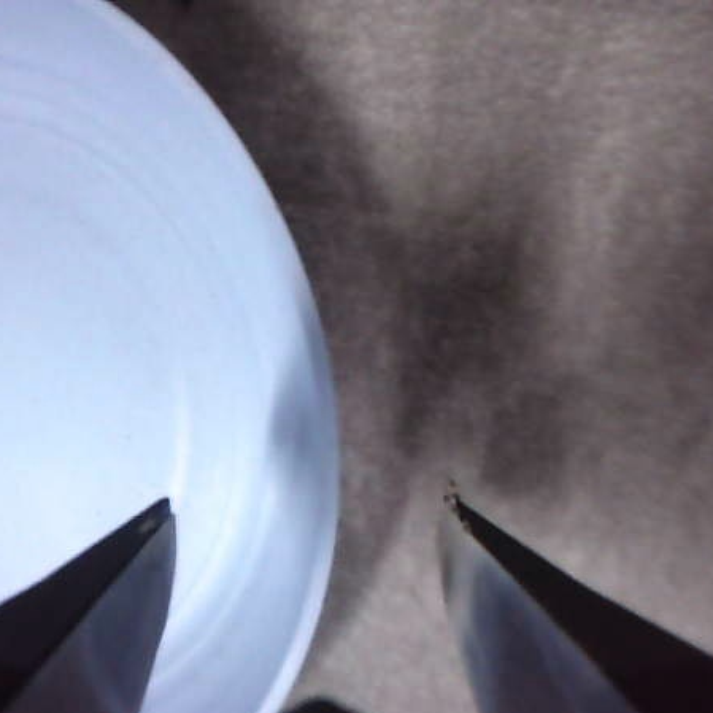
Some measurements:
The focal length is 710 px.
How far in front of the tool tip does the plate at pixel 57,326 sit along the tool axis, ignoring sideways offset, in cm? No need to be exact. Around 6 cm
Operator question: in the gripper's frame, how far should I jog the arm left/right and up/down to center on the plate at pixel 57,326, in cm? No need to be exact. Left by 6 cm and up by 2 cm
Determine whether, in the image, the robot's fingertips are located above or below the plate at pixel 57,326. Below
